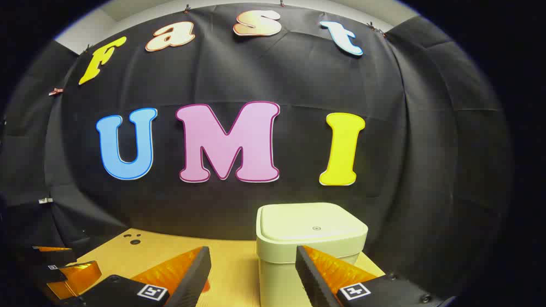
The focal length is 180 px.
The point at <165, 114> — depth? 0.523 m
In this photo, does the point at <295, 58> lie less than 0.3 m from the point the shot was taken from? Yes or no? no
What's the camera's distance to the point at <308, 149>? 0.594 m
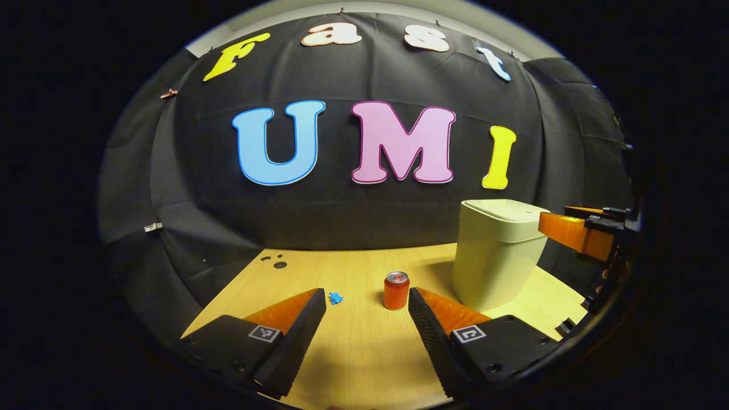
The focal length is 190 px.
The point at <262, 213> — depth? 0.622 m
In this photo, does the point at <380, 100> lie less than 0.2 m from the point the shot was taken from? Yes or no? no
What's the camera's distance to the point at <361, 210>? 0.645 m
